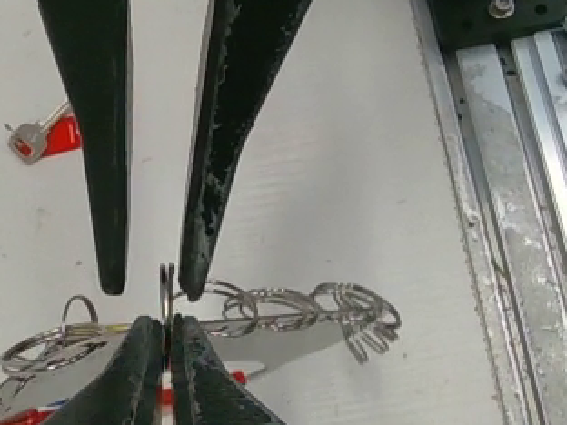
1. Depth reading at the surface at column 99, row 48? I need it in m. Leave out the unit.
0.125
2. Of the surface at column 404, row 182 and the surface at column 184, row 262, which is a longer way from the camera?
surface at column 404, row 182
3. am i right that the surface at column 377, row 24 is further from camera than the surface at column 104, row 37
(yes/no)
yes
